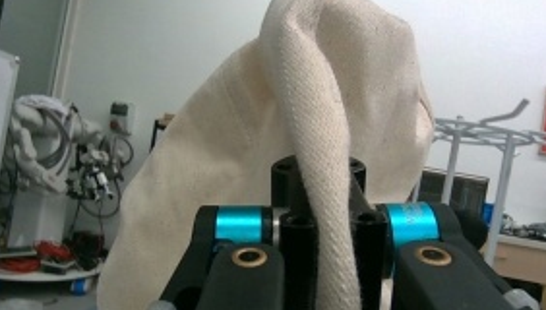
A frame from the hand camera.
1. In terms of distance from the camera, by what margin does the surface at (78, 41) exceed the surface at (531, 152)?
0.76 m.
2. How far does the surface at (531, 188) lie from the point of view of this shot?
2.75 m.
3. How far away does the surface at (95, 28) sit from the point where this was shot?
3.52 m.
